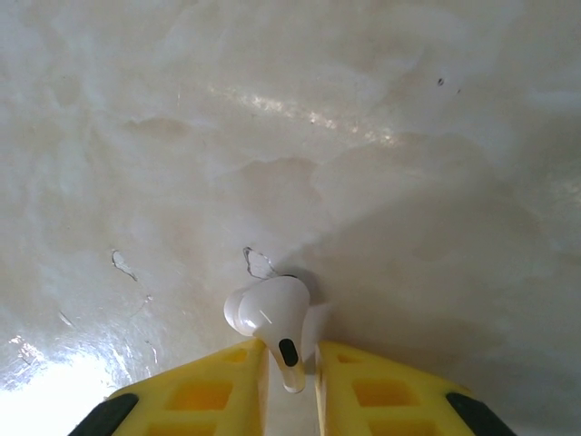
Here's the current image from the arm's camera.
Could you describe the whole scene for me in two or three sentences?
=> The view looks down on a shiny, cream-and-grey marbled surface with a few chips or marks and a bright reflection in the lower left. Near the bottom, a white earbud-like item with a dark oval on its stem sits by the tips of two yellow gripper fingers. A soft shadow spreads across the surface to the right.
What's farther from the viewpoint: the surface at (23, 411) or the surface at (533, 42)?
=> the surface at (23, 411)
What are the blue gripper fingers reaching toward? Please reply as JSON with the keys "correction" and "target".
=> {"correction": "The gripper fingers are yellow, not blue.", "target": "a small white object that looks like a wireless earbud"}
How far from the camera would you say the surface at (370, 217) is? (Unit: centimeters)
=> about 7.9 centimeters
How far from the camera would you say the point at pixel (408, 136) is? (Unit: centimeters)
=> about 7.3 centimeters
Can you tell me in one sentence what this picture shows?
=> A gripper with yellow fingers is positioned at a small white object that looks like a wireless earbud, resting on a glossy, marbled beige surface.
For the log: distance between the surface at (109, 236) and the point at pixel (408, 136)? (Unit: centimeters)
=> about 9.6 centimeters
